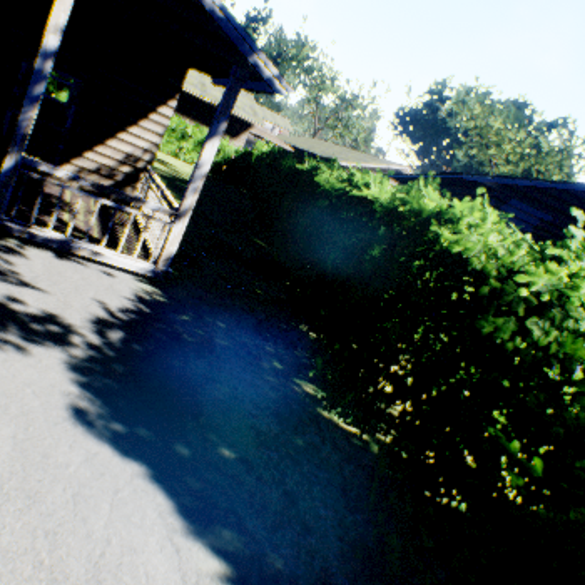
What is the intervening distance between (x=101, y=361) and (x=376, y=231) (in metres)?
3.55

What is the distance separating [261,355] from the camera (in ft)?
25.4

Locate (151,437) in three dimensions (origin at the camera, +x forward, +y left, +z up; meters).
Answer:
(4.69, 1.24, -1.27)

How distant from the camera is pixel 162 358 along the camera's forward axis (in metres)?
6.24

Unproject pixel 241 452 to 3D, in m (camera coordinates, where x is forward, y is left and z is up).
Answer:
(5.09, 0.49, -1.52)

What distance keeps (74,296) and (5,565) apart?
4.28m

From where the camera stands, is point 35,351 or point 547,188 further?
point 547,188

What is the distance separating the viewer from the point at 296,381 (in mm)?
7371

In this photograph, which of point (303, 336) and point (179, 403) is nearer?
point (179, 403)

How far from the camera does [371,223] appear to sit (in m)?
7.45

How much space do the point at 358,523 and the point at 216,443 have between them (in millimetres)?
1486

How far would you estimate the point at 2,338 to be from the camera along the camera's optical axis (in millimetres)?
5142

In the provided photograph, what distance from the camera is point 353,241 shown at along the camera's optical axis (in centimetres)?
811

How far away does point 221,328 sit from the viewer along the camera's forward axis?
318 inches

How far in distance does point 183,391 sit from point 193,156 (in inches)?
1177

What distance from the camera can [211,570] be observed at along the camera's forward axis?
3.57m

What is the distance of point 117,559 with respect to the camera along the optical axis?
333cm

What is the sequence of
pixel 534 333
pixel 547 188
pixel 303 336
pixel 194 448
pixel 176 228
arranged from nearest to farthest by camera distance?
pixel 534 333 → pixel 194 448 → pixel 176 228 → pixel 303 336 → pixel 547 188

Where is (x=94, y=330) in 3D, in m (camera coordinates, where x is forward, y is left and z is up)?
(6.17, 2.29, -0.44)

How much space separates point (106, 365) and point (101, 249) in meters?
3.36

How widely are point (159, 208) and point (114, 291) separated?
164cm

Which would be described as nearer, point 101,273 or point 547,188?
point 101,273

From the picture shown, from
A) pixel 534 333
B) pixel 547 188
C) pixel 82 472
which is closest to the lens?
pixel 534 333
